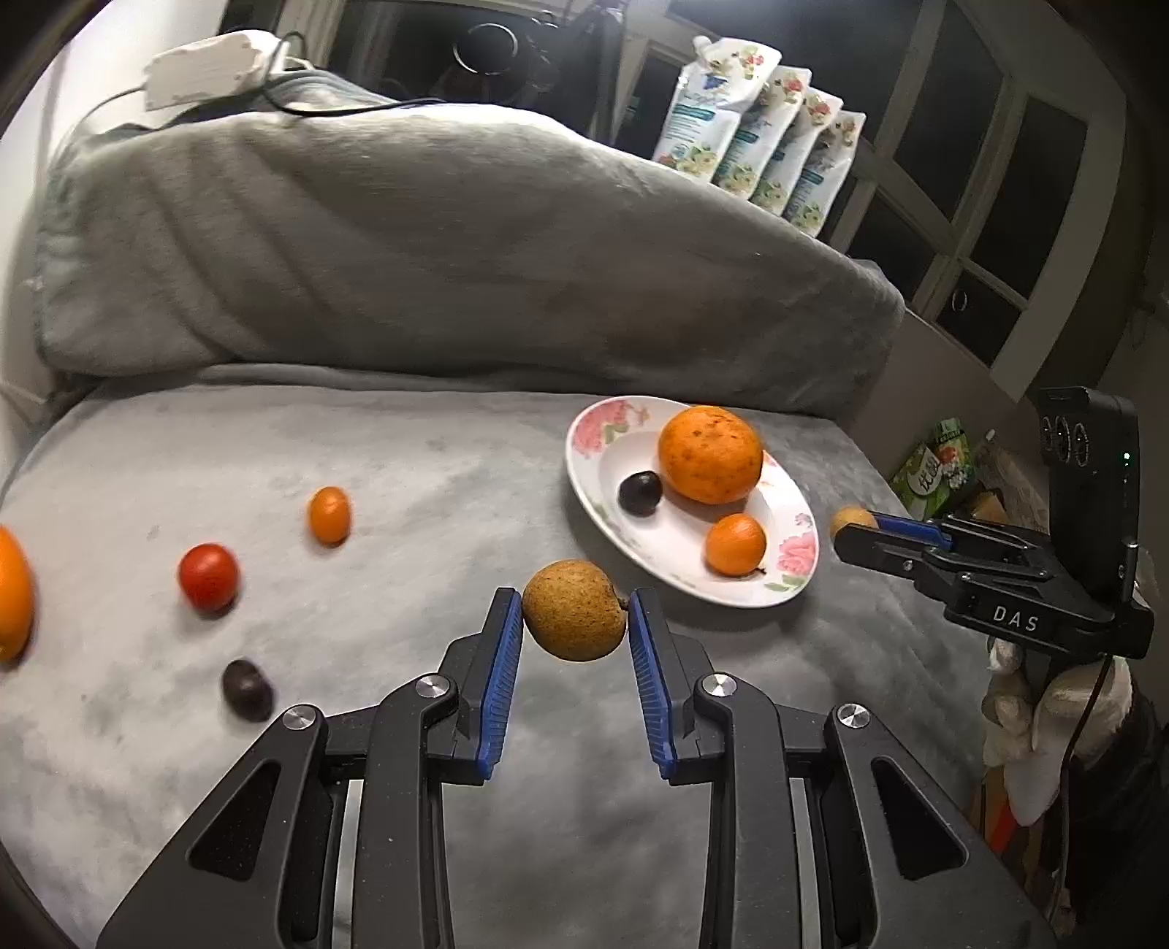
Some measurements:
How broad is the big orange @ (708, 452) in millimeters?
~68 millimeters
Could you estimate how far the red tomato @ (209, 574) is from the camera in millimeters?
~144 millimeters
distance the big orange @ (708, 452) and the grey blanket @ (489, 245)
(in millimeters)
~187 millimeters
